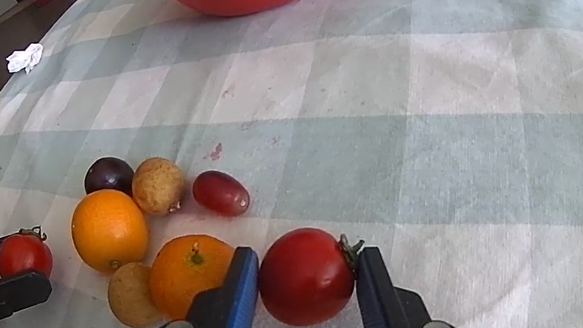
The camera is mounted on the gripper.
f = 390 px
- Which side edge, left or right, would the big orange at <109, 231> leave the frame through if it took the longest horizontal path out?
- Right.
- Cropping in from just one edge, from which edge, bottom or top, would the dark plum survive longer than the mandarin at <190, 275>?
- Bottom.
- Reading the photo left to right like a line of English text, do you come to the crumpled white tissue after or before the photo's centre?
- Before.
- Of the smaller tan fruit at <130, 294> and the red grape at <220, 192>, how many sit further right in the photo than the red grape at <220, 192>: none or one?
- None.
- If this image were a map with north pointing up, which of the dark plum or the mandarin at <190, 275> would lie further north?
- The dark plum.
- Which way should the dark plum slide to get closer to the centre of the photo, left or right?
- Right.
